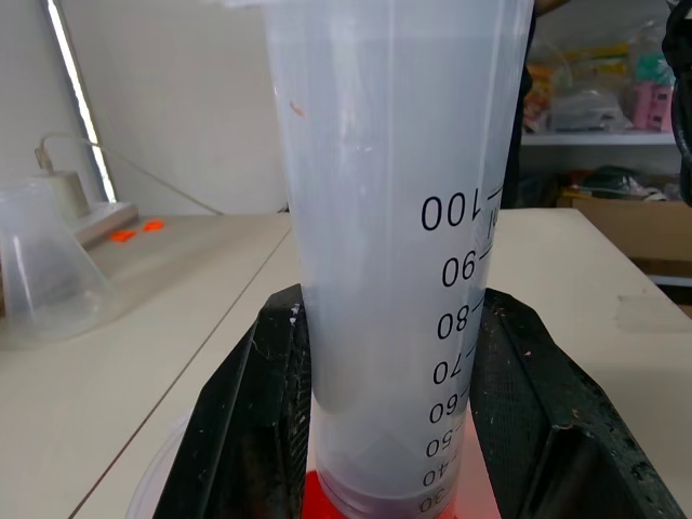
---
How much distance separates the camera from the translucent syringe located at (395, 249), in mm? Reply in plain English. Looking through the camera, the translucent syringe located at (395, 249) is about 66 millimetres away.
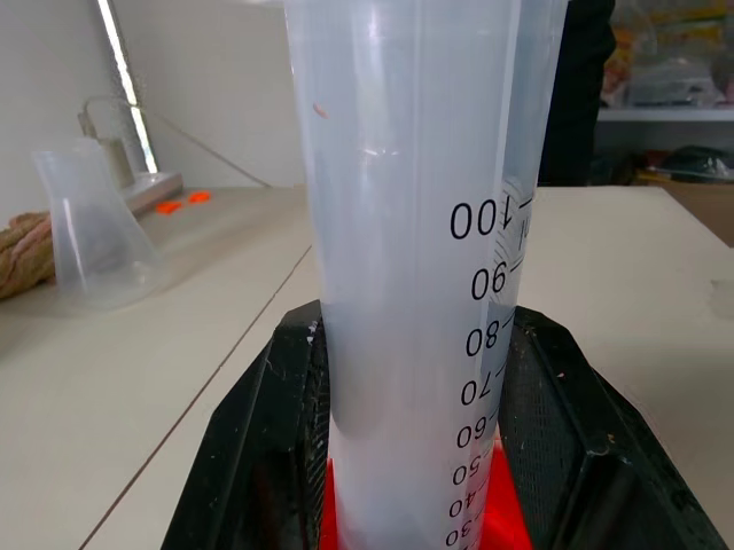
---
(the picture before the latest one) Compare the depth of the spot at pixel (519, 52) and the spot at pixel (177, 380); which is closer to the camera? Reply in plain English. Comparing how far the spot at pixel (519, 52) and the spot at pixel (177, 380) are from the camera, the nearer is the spot at pixel (519, 52).
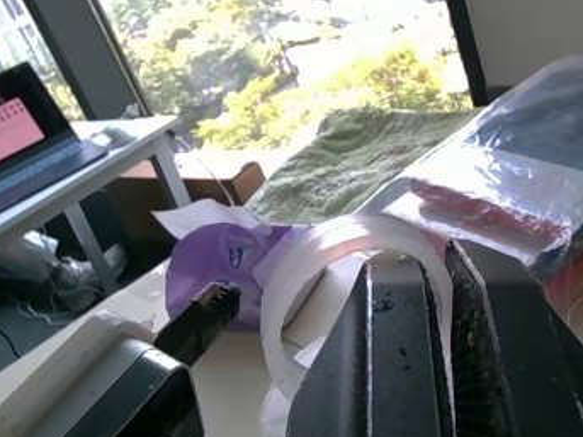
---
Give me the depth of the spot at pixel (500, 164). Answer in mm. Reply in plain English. The distance from the camera to the spot at pixel (500, 164) is 508 millimetres.
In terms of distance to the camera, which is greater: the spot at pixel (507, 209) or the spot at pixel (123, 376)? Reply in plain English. Of the spot at pixel (507, 209) and the spot at pixel (123, 376), the more distant from the viewpoint is the spot at pixel (507, 209).
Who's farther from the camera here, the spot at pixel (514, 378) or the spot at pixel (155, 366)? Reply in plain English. Ranking the spot at pixel (514, 378) and the spot at pixel (155, 366) by depth, the farther comes out as the spot at pixel (155, 366).
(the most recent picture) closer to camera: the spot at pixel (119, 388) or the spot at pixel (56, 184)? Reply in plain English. From the camera's viewpoint, the closer of the spot at pixel (119, 388) and the spot at pixel (56, 184) is the spot at pixel (119, 388).
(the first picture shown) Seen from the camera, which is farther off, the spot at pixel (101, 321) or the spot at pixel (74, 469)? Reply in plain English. Comparing how far the spot at pixel (101, 321) and the spot at pixel (74, 469) are from the camera, the farther is the spot at pixel (101, 321).
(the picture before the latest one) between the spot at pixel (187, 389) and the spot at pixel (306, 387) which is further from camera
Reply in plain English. For the spot at pixel (187, 389) versus the spot at pixel (306, 387), the deeper object is the spot at pixel (187, 389).
